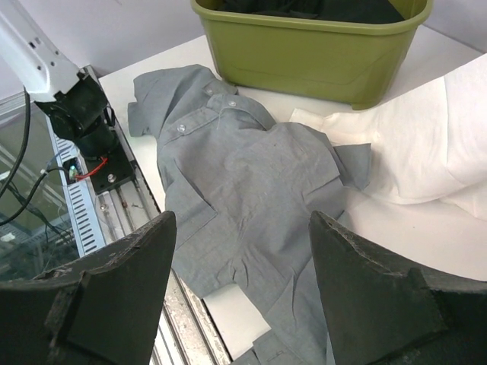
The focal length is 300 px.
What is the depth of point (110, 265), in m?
0.08
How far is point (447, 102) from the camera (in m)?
0.33
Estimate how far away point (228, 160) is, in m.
0.43
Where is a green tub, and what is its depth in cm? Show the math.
Position in the image: (345, 62)
Edges: (212, 55), (405, 55)
Apparent span = 405 − 212 = 193 px
Real span ≈ 32.5 cm
Distance from the camera = focal length × real span / apparent span = 300 × 32.5 / 193 = 50.5 cm
